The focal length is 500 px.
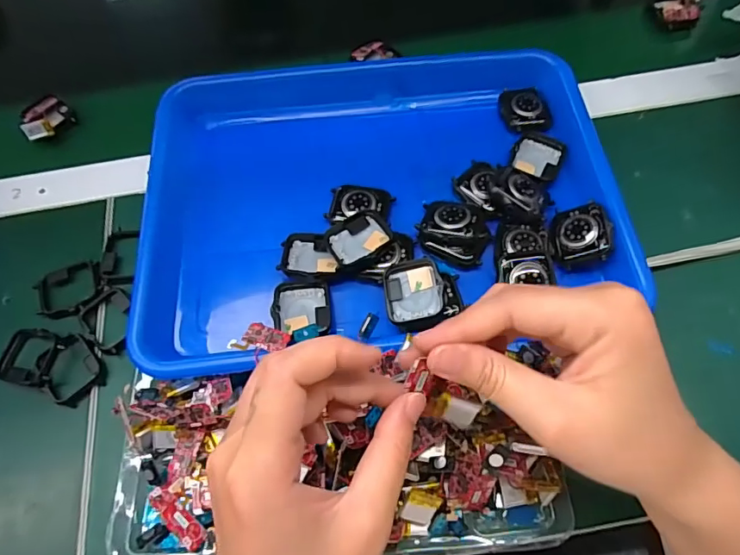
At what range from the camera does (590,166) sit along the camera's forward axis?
1.169 ft

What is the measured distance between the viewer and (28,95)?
1444 millimetres

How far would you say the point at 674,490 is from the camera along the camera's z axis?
19.5 cm

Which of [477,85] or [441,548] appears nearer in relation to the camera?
[441,548]

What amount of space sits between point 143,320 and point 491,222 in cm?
23.9

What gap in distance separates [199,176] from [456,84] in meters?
0.220

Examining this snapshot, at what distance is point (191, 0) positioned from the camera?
1979 millimetres

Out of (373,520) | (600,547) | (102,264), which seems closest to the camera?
(373,520)

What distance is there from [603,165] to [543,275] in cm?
10.1

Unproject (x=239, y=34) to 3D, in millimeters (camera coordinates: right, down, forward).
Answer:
(-304, -569, 1157)

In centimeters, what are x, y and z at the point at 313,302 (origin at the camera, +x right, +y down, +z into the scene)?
(-3.8, 1.7, 32.9)

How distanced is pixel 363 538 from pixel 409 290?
167 millimetres

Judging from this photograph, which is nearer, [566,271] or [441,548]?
[441,548]

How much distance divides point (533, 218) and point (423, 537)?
0.699 ft

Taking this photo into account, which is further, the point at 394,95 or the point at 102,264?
the point at 394,95

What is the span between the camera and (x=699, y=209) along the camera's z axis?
369mm

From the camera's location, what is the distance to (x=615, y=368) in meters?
0.184

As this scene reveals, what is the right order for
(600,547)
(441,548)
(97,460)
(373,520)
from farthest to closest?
(600,547), (97,460), (441,548), (373,520)

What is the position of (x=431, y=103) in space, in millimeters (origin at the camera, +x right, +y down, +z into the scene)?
(51, -146, 417)

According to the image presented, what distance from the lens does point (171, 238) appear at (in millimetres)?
345

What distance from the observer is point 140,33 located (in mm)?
1820

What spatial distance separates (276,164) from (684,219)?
1.032 ft

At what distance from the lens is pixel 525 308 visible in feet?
0.631
